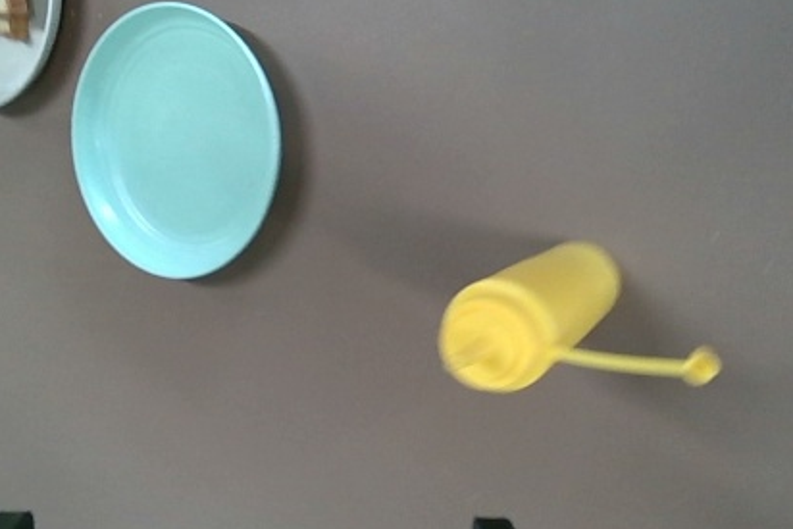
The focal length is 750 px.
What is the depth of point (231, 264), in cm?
55.8
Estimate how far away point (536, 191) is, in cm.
42.8
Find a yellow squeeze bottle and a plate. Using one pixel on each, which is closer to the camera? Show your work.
Yellow squeeze bottle: at (516, 322), depth ~ 29.3 cm
Plate: at (178, 139), depth ~ 55.9 cm
Comparison: 29.3 < 55.9
Answer: yellow squeeze bottle
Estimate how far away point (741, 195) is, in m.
0.37
